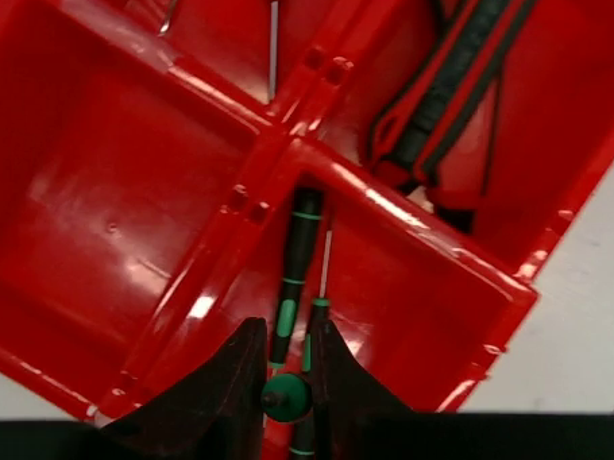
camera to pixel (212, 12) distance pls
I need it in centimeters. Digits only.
28.0
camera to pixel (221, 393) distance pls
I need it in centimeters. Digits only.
8.9
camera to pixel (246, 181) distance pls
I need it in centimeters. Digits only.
20.5
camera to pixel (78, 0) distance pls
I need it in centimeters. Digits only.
20.0
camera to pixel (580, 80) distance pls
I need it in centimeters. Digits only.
27.4
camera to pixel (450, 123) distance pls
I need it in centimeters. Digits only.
25.2
